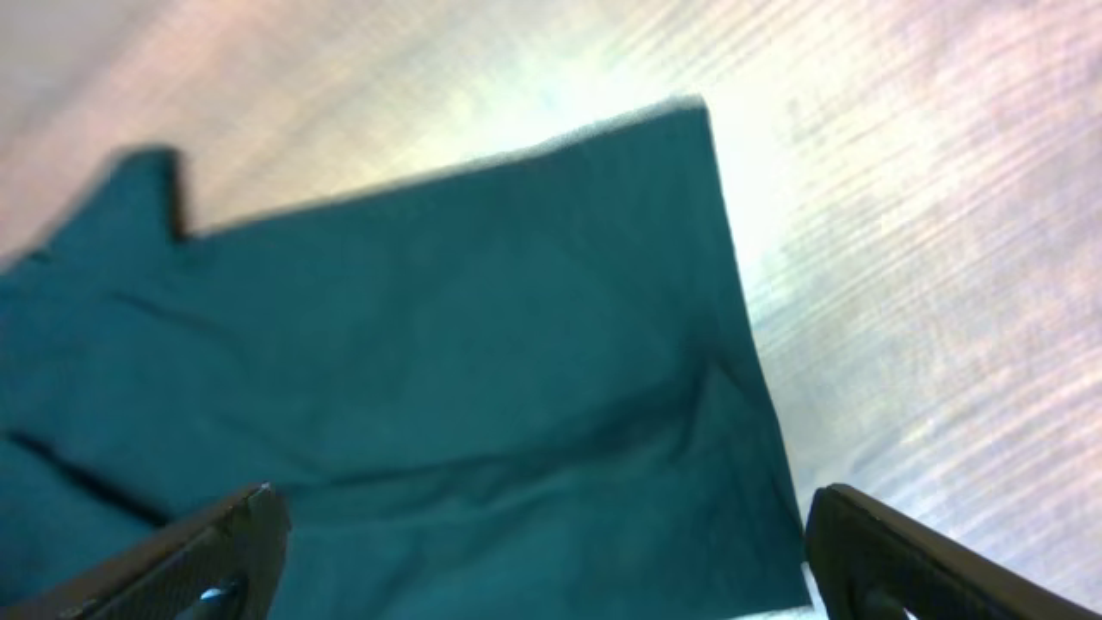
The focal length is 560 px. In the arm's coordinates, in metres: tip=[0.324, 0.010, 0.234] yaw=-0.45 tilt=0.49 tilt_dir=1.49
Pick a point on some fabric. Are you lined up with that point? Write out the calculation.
Fabric: at (450, 350)
Going straight down, the gripper lands at: (623, 376)
Gap right in the image ≈ -0.111 m
Gap up in the image ≈ 0.013 m
Image right, in the arm's axes = (cos(yaw), sin(yaw)) = (cos(-0.45), sin(-0.45)) = (0.900, -0.435)
Image up, in the arm's axes = (-sin(yaw), cos(yaw)) = (0.435, 0.900)
Move = gap right · image right + gap up · image up = -0.111 · (0.900, -0.435) + 0.013 · (0.435, 0.900) = (-0.094, 0.060) m
Goal = tip + move = (0.324, 0.010) + (-0.094, 0.060) = (0.230, 0.070) m
Distance to move = √((-0.094)² + 0.060²) = 0.112 m
Lined up (within 0.02 m)? 0.112 ≥ 0.02, so no
